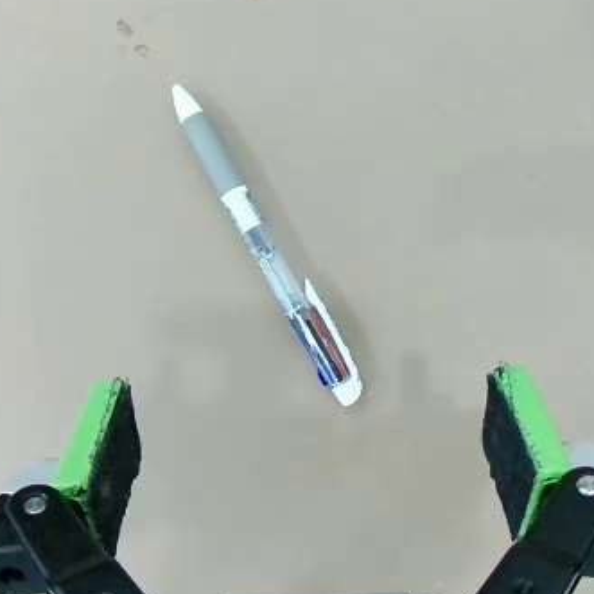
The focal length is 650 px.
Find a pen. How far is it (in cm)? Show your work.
Location: (302, 305)
Edge pixels: (178, 85), (354, 400)
Apparent span = √((354 - 178)² + (400 - 85)²) = 361 px
Real span ≈ 13.9 cm
Distance = focal length · real span / apparent span = 650 · 13.9 / 361 = 25.0 cm
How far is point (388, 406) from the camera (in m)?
0.24
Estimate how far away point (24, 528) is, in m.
0.09
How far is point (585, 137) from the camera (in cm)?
23.6
